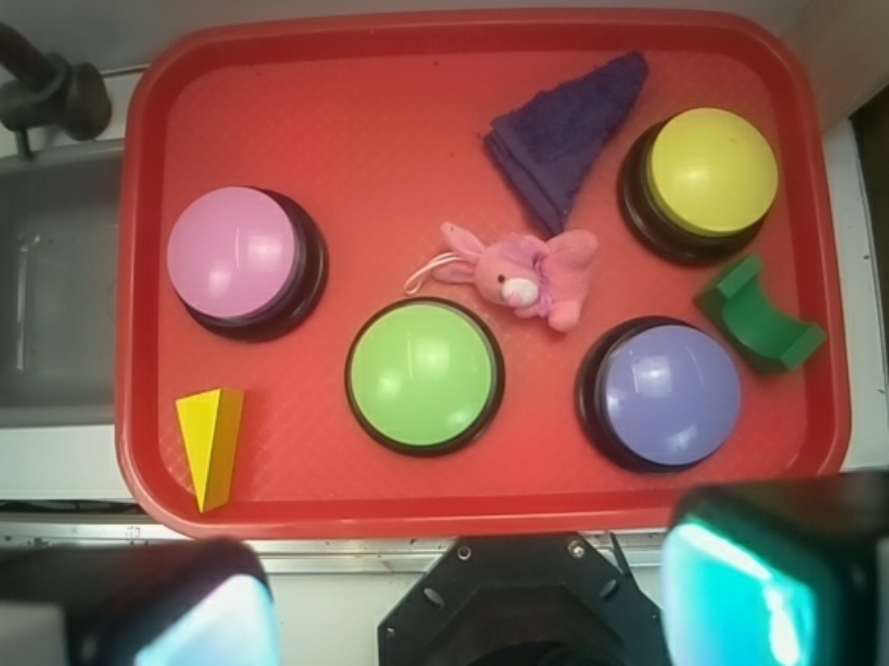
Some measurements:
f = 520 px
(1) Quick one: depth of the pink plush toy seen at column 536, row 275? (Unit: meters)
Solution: 0.278 m.
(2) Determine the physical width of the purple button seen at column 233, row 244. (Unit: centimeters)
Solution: 7.4 cm.
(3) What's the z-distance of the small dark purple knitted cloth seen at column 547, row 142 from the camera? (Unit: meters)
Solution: 0.291 m.
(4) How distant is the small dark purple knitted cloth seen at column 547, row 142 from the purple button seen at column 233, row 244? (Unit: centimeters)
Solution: 18.4 cm.
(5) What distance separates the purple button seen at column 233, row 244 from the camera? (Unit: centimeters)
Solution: 27.7 cm.
